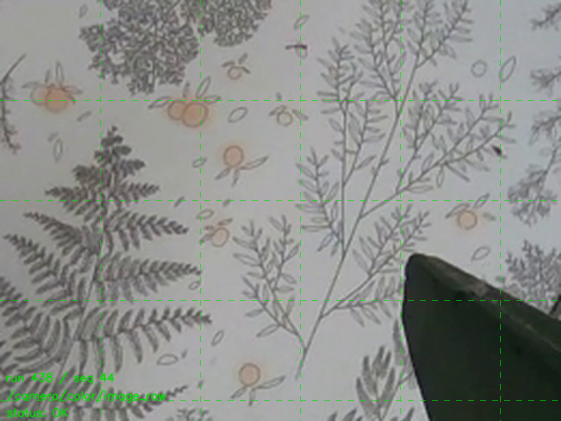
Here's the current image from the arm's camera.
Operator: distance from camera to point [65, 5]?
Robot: 35.7 cm
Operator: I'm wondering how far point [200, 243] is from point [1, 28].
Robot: 13.0 cm
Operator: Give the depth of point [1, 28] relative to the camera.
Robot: 35.4 cm
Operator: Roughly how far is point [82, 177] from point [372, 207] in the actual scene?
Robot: 12.1 cm
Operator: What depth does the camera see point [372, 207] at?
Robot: 35.6 cm
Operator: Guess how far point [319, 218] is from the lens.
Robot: 35.4 cm
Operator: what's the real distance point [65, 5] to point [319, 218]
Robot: 14.3 cm
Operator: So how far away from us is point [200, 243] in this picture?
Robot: 35.0 cm
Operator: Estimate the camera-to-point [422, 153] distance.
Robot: 35.9 cm
